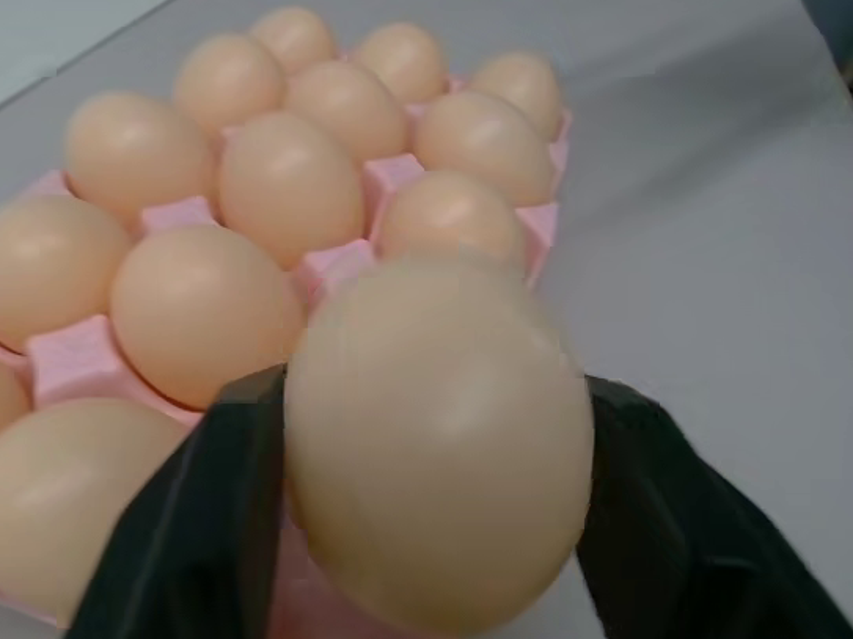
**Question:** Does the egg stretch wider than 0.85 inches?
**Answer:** Yes

